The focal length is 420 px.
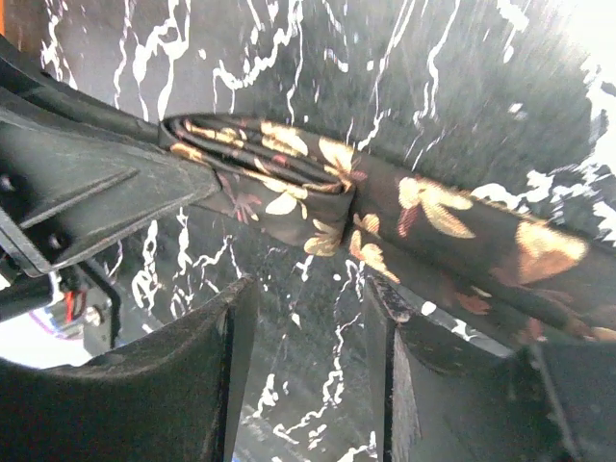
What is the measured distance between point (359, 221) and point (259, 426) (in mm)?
185

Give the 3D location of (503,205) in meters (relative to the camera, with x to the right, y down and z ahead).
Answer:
(0.073, -0.009, 0.151)

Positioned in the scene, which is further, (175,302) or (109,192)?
(175,302)

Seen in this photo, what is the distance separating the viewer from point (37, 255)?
0.565ft

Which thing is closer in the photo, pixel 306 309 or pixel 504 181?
pixel 504 181

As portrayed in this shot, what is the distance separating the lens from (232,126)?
193 millimetres

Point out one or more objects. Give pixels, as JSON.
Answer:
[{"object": "tie", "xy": [460, 221]}]

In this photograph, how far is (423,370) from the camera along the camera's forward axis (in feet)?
0.208

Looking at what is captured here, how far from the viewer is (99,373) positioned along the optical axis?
6.0 cm

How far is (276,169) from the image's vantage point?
0.584 feet

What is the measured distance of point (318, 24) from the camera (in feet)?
0.583

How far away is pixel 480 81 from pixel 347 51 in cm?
5.7

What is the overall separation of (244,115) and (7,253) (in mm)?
119

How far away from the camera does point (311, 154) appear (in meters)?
0.190

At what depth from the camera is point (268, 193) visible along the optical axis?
177 millimetres

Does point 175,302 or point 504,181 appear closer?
point 504,181

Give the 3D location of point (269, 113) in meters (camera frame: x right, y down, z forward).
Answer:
(-0.018, -0.058, 0.207)

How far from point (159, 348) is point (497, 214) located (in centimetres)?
12.0
